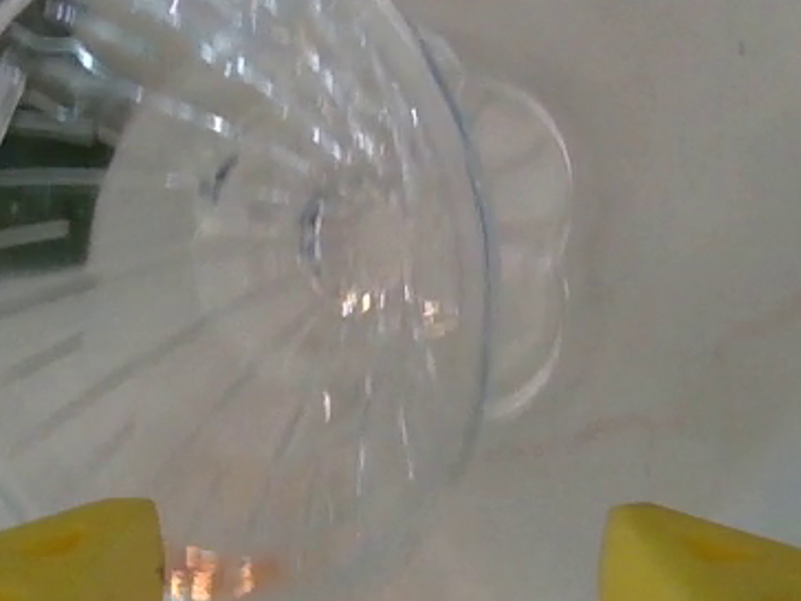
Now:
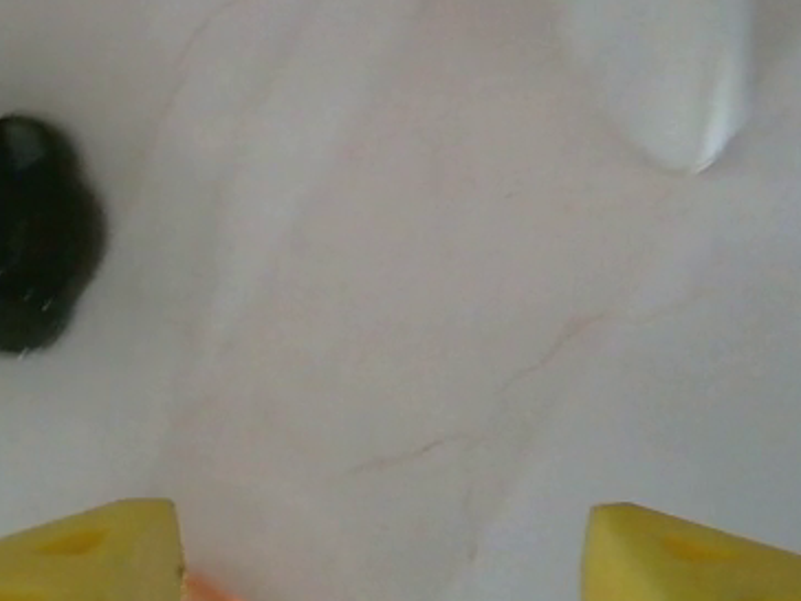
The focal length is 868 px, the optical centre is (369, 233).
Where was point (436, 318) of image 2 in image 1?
[613, 240]
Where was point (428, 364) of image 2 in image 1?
[597, 309]
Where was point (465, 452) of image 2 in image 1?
[653, 443]
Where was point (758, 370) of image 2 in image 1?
out of view
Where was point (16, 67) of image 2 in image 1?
out of view
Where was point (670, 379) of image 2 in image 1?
out of view
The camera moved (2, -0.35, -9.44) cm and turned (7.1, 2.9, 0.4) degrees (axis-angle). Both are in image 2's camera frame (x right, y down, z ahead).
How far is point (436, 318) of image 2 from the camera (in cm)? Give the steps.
In image 1: (613, 240)
Lens distortion: small
Corrected for the turn = (613, 240) rotated by (-7.1, -2.9, -0.4) degrees = (568, 346)
Parallax in x = 568 - 436 = 132 px
Pixels from centre = 568 - 369 = 199 px
Depth = (focal length × move right - pixels from centre × move ahead) / parallax = (868 × 2 - 199 × (-9.44)) / 132 = (1736 - (-1878.56)) / 132 = 3614.56 / 132 = 27.4 cm
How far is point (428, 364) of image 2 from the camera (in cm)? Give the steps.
In image 1: (597, 309)
Lens distortion: small
Corrected for the turn = (597, 309) rotated by (-7.1, -2.9, -0.4) degrees = (555, 416)
Parallax in x = 555 - 428 = 127 px
Pixels from centre = 555 - 369 = 186 px
Depth = (focal length × move right - pixels from centre × move ahead) / parallax = (868 × 2 - 186 × (-9.44)) / 127 = (1736 - (-1755.84)) / 127 = 3491.84 / 127 = 27.5 cm
